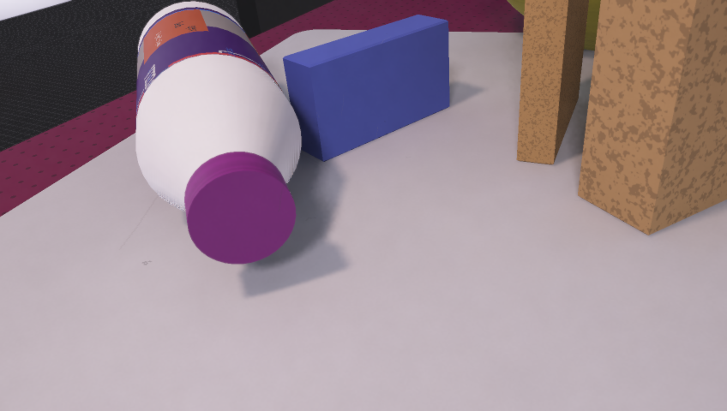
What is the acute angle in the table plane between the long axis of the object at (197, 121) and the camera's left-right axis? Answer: 72 degrees.
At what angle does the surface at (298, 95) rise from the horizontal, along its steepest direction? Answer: 90 degrees.
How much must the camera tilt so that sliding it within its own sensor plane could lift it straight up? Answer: 32 degrees.
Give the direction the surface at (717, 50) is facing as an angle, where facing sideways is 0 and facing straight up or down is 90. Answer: 0 degrees.
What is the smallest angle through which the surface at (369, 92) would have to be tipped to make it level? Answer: 90 degrees.
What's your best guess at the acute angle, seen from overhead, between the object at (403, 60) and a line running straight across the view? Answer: 39 degrees.
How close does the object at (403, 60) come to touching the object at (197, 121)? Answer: 0.005 m.
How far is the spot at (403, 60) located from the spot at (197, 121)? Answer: 0.111 m.
